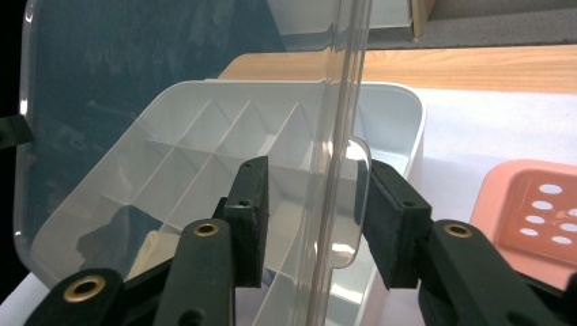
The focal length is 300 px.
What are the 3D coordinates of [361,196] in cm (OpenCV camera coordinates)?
(2.3, 1.0, 9.2)

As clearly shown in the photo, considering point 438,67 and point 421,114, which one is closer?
point 421,114

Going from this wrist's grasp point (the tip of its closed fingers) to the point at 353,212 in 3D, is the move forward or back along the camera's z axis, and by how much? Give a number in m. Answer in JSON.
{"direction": "back", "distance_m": 0.021}

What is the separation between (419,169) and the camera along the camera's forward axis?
0.217 metres

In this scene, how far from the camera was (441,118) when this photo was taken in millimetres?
284

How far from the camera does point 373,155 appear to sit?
28.0 cm

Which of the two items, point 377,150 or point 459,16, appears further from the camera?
point 459,16

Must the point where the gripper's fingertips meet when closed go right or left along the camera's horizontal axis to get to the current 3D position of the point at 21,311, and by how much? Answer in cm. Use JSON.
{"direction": "left", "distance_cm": 31.1}

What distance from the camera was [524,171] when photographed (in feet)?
0.476

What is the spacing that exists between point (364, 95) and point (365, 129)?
1.45 inches

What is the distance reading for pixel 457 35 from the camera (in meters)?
1.240

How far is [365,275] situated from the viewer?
21.9 centimetres

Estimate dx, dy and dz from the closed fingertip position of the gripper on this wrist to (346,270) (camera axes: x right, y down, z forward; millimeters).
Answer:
(36, 76, 114)

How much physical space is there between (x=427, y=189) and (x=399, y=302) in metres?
0.095

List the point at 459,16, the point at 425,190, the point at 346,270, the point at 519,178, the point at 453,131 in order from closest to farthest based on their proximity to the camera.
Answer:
the point at 519,178, the point at 346,270, the point at 425,190, the point at 453,131, the point at 459,16

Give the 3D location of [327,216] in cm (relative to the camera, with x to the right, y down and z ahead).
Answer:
(1.3, 1.7, 9.4)

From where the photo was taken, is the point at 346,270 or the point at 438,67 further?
the point at 438,67

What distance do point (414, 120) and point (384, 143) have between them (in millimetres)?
48

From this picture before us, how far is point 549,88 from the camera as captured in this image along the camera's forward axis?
282mm

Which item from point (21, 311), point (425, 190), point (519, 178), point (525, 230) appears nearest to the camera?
point (519, 178)

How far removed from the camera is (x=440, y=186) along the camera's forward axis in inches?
9.58

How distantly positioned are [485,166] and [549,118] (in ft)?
0.224

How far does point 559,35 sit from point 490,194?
1326 millimetres

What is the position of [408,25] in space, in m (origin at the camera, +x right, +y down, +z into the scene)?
(0.542, -0.617, 1.313)

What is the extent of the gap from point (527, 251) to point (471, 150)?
93 millimetres

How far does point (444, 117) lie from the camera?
0.284 meters

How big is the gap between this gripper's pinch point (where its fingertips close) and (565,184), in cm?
12.8
